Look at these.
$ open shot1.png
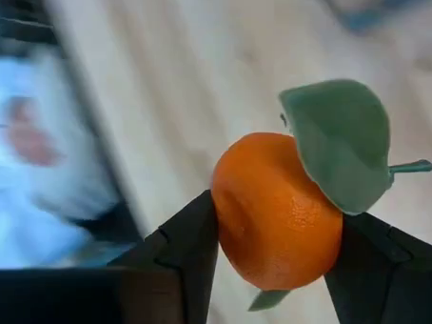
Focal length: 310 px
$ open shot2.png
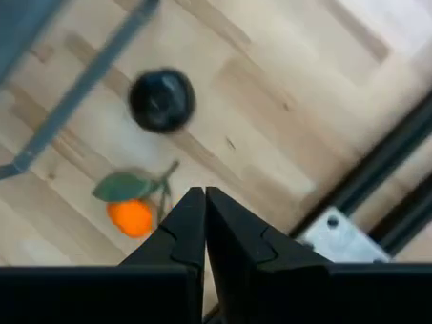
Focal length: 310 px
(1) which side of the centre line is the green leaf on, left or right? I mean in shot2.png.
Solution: Left.
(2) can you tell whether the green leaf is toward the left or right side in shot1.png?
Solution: Right.
